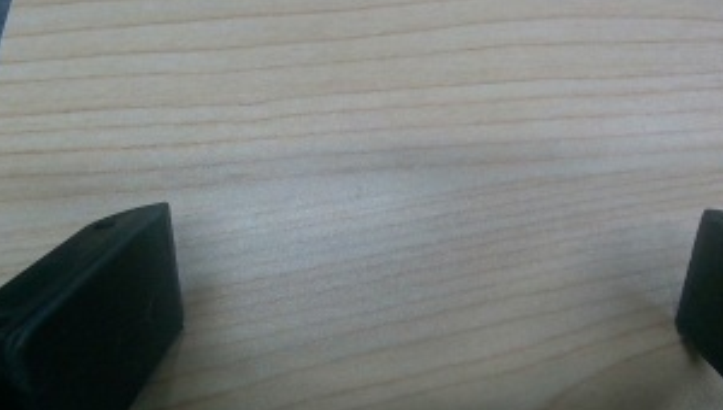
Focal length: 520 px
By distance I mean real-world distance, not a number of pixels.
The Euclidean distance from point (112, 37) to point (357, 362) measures 4.3 inches.
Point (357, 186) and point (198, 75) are 2.1 inches apart.
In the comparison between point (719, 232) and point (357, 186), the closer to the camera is point (719, 232).
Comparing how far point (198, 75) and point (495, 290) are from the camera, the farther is point (198, 75).
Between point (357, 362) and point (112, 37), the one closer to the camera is point (357, 362).
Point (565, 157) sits 4.9 inches from the camera.
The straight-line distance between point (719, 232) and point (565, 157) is 1.9 inches.
